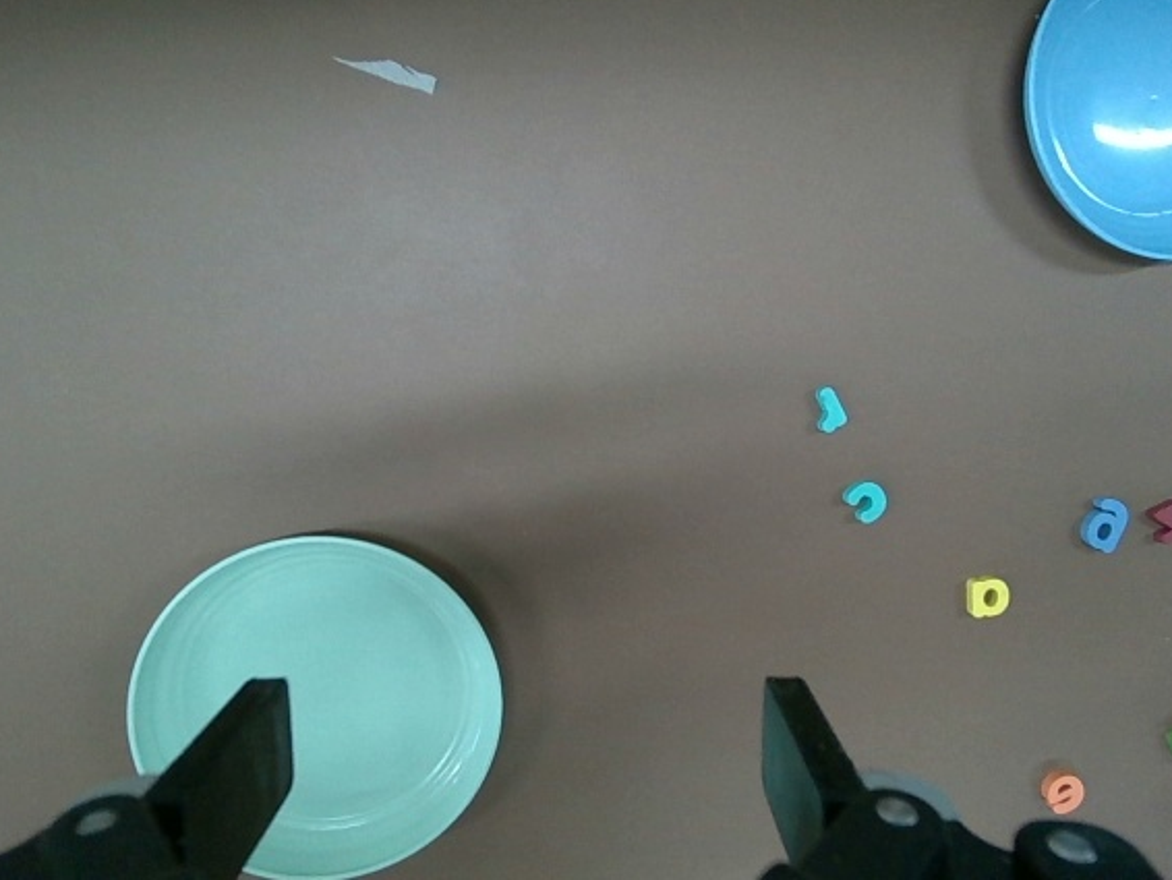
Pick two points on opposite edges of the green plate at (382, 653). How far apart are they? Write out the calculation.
Real size: about 19.7 cm
Opposite edges: (189, 584), (450, 820)
Size in the image = sqrt((450 - 189)^2 + (820 - 584)^2) = 352 px
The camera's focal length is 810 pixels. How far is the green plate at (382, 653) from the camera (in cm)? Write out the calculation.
Distance = focal length * real size / size in the image = 810 * 19.7 / 352 = 45.3 cm
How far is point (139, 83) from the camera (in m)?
0.420
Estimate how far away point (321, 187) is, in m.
0.436
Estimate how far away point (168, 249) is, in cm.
43.0
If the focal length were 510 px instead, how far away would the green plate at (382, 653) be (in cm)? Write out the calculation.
Distance = focal length * real size / size in the image = 510 * 19.7 / 352 = 28.5 cm
